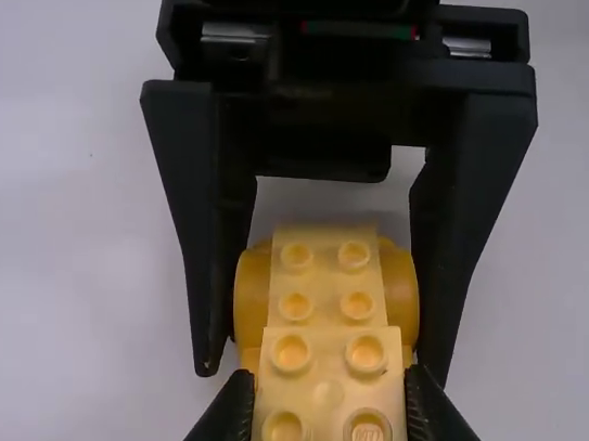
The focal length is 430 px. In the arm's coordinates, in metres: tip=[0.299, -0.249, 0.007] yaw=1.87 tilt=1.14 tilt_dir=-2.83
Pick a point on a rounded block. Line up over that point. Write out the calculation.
Rounded block: pixel (367, 435)
Where the gripper would land: (327, 394)
Error right in the image: about 0.008 m
Error up in the image: about -0.011 m
Image right, in the arm's axes = (cos(yaw), sin(yaw)) = (cos(1.87), sin(1.87)) = (-0.295, 0.956)
Image up, in the arm's axes = (-sin(yaw), cos(yaw)) = (-0.956, -0.295)
Move = error right * image right + error up * image up = 0.008 * (-0.295, 0.956) + (-0.011) * (-0.956, -0.295) = (0.008, 0.011) m
New position = tip + move = (0.299, -0.249) + (0.008, 0.011) = (0.307, -0.238) m
Distance to move = sqrt(0.008^2 + 0.011^2) = 0.014 m
Lined up already (within 0.02 m)? 0.014 < 0.02, so yes
